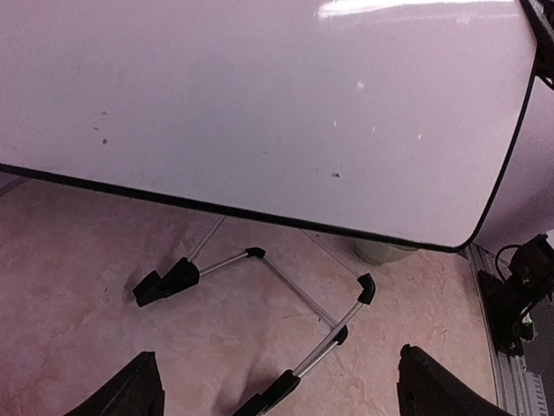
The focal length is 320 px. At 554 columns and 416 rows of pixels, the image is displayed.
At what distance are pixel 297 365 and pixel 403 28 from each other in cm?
29.7

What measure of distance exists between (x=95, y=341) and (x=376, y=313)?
12.65 inches

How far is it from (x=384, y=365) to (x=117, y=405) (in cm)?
32.6

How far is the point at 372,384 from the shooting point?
293 mm

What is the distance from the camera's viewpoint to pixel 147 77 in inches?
6.19

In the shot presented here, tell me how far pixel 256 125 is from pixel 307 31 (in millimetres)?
61

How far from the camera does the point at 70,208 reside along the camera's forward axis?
1.125 feet

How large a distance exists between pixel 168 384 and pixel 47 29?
0.895ft

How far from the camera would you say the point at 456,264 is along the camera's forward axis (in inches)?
21.67

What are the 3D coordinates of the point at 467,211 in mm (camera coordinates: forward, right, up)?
(233, 156, -3)

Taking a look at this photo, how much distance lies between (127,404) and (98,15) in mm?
181

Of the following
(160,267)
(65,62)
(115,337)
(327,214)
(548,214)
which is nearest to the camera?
(65,62)

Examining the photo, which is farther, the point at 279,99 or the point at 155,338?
the point at 155,338

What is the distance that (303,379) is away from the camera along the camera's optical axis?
0.914 ft

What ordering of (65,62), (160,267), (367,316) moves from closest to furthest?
(65,62) → (160,267) → (367,316)

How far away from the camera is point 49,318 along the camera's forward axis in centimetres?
23.0

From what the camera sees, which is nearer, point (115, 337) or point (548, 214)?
point (115, 337)

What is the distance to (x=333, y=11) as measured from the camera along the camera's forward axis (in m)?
0.155

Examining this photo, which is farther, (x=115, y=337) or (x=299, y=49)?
(x=115, y=337)

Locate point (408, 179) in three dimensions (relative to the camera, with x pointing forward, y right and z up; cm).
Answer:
(21.1, 9.2, 2.0)

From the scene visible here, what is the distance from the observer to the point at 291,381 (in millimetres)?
243

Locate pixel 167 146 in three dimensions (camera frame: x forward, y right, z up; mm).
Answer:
(177, -63, 36)

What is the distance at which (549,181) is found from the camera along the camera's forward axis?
521 mm
